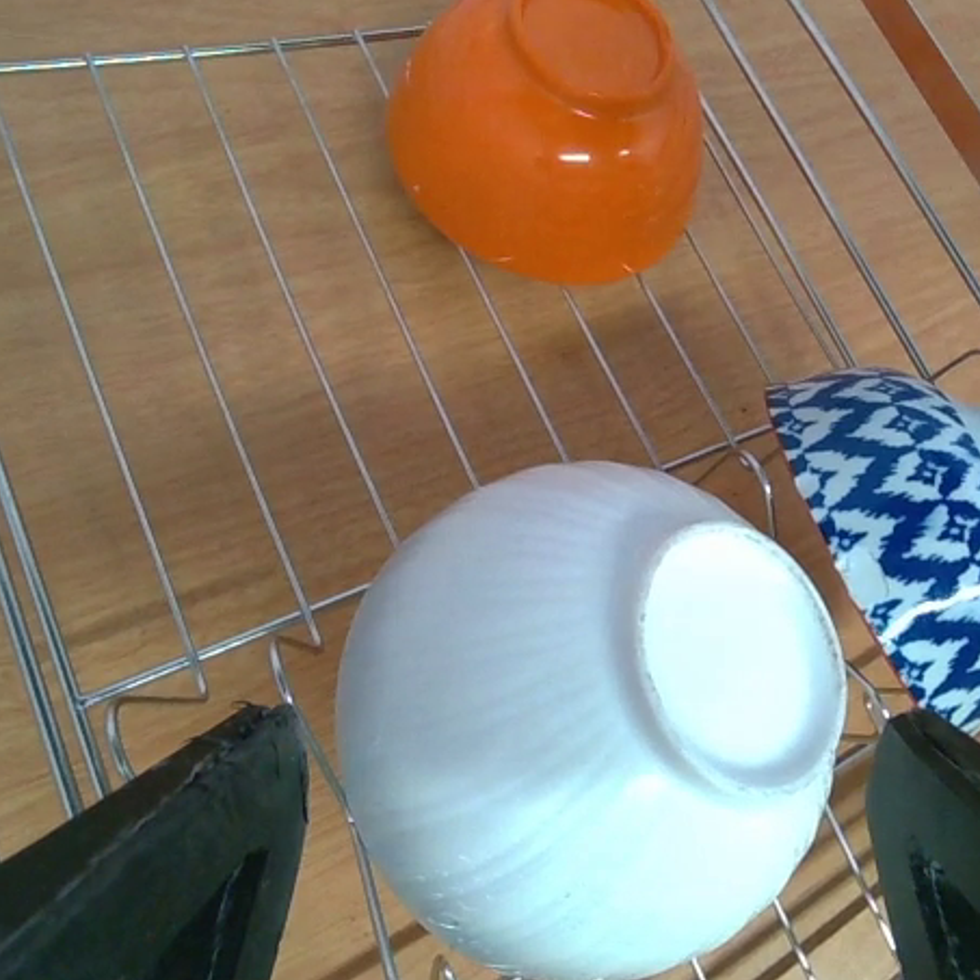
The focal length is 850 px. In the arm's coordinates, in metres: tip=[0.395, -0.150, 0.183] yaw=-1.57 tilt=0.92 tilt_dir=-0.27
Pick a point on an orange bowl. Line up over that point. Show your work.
Orange bowl: pixel (541, 117)
Going straight down, the gripper lands at: (463, 784)
Error right in the picture ≈ 0.015 m
Error up in the picture ≈ 0.192 m
Picture right, in the arm's axes = (cos(yaw), sin(yaw)) = (cos(-1.57), sin(-1.57)) = (0.001, -1.000)
Picture up, in the arm's axes = (-sin(yaw), cos(yaw)) = (1.000, 0.001)
Move = error right × picture right + error up × picture up = 0.015 × (0.001, -1.000) + 0.192 × (1.000, 0.001) = (0.192, -0.015) m
Goal = tip + move = (0.395, -0.150) + (0.192, -0.015) = (0.587, -0.165) m
Length of the move = √(0.192² + (-0.015)²) = 0.193 m
Lined up before moving (within 0.02 m)? 0.193 ≥ 0.02, so no
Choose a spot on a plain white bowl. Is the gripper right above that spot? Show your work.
Plain white bowl: pixel (591, 678)
Going straight down, the gripper lands at: (463, 784)
Error right in the picture ≈ 0.018 m
Error up in the picture ≈ 0.018 m
Picture right, in the arm's axes = (cos(yaw), sin(yaw)) = (cos(-1.57), sin(-1.57)) = (0.001, -1.000)
Picture up, in the arm's axes = (-sin(yaw), cos(yaw)) = (1.000, 0.001)
Move = error right × picture right + error up × picture up = 0.018 × (0.001, -1.000) + 0.018 × (1.000, 0.001) = (0.018, -0.018) m
Goal = tip + move = (0.395, -0.150) + (0.018, -0.018) = (0.413, -0.168) m
Length of the move = √(0.018² + (-0.018)²) = 0.025 m
Lined up (within 0.02 m)? 0.025 ≥ 0.02, so no
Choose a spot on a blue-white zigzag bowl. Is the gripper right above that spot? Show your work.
Blue-white zigzag bowl: pixel (950, 526)
Going straight down, the gripper lands at: (463, 784)
Error right in the picture ≈ 0.111 m
Error up in the picture ≈ 0.061 m
Picture right, in the arm's axes = (cos(yaw), sin(yaw)) = (cos(-1.57), sin(-1.57)) = (0.001, -1.000)
Picture up, in the arm's axes = (-sin(yaw), cos(yaw)) = (1.000, 0.001)
Move = error right × picture right + error up × picture up = 0.111 × (0.001, -1.000) + 0.061 × (1.000, 0.001) = (0.061, -0.111) m
Goal = tip + move = (0.395, -0.150) + (0.061, -0.111) = (0.456, -0.261) m
Length of the move = √(0.061² + (-0.111)²) = 0.127 m
Lined up (within 0.02 m)? 0.127 ≥ 0.02, so no
